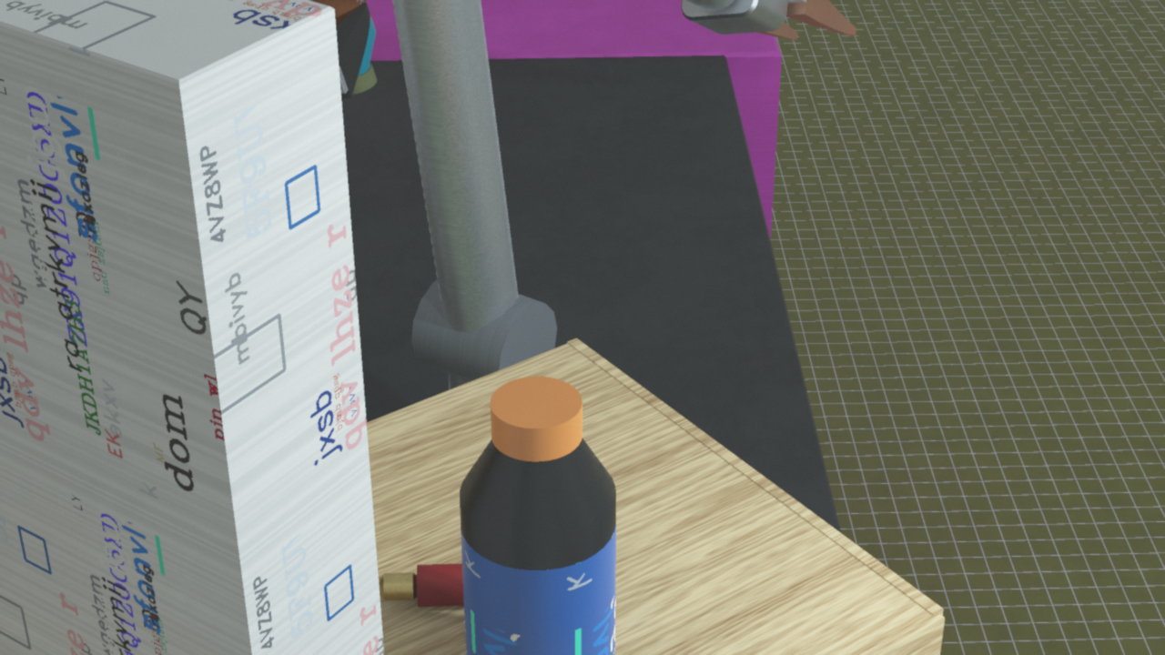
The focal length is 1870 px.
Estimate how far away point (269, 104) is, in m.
0.452
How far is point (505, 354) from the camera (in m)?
1.175
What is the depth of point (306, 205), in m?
0.476
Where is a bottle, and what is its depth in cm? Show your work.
Position in the image: (538, 530)
Edge pixels: (460, 515), (615, 515)
Apparent size = 615 - 460 = 155 px
Real size ≈ 5.1 cm
Distance = focal length × real size / apparent size = 1870 × 5.1 / 155 = 61.5 cm
